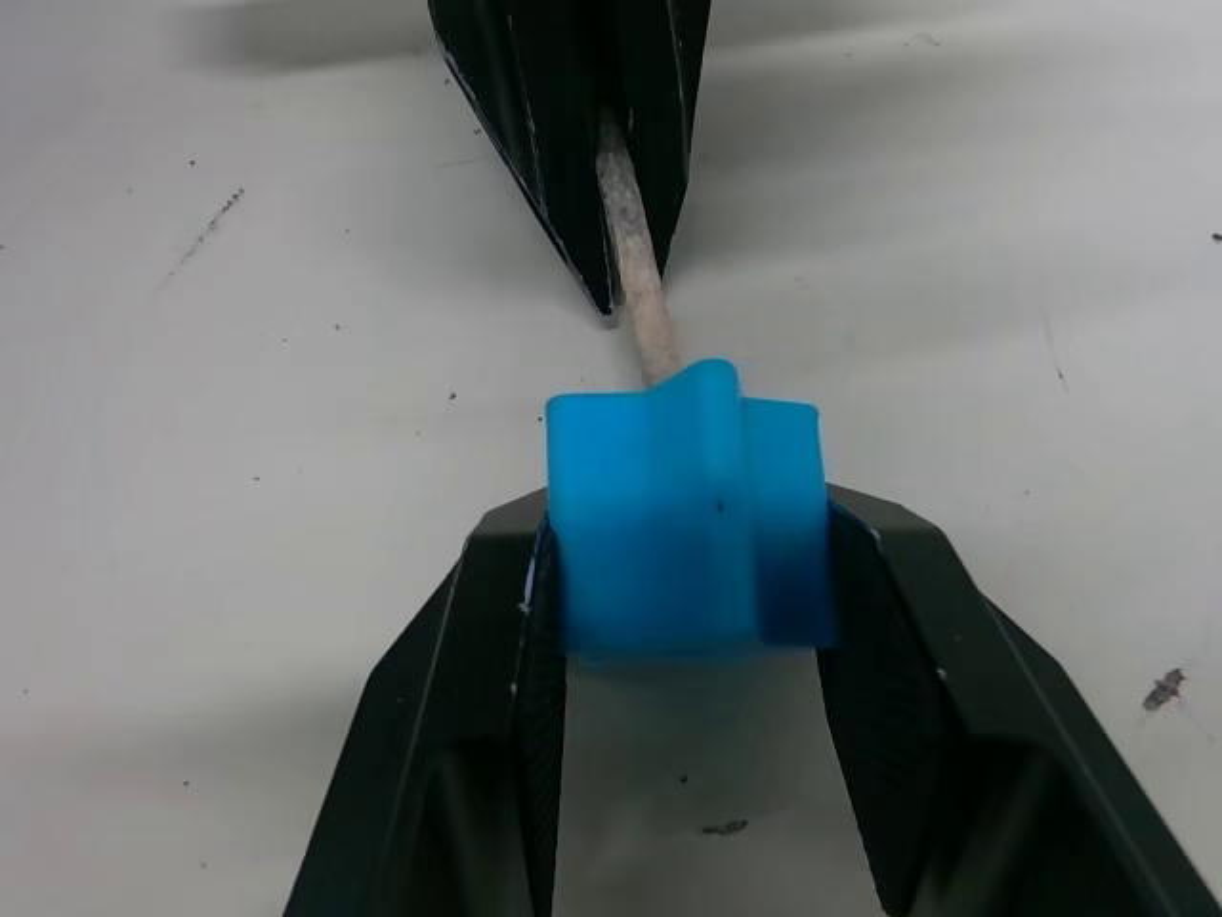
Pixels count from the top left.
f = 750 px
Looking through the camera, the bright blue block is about 75 mm away.
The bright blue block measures 30 mm across.
